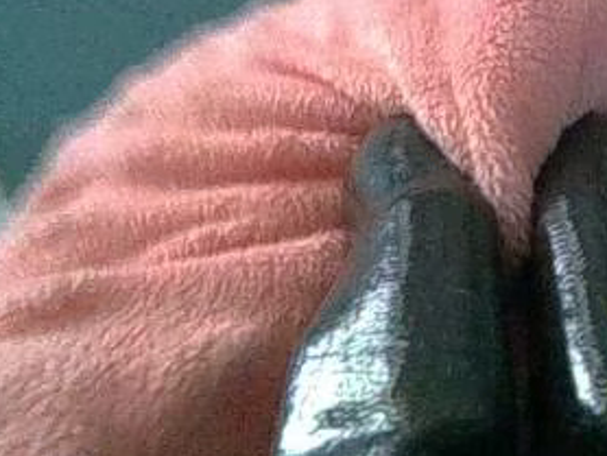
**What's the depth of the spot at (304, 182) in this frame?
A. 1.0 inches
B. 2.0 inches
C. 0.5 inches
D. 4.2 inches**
D

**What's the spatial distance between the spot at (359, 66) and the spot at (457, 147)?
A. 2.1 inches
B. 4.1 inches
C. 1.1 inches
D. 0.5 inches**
C

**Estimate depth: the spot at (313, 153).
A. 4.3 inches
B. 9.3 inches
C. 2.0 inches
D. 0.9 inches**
A

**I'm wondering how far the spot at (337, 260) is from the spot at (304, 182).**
0.5 inches

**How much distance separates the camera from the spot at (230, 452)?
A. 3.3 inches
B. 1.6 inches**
A

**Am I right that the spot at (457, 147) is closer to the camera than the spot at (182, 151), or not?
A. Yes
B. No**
A

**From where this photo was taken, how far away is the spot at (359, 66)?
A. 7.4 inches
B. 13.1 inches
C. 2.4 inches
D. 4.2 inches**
D

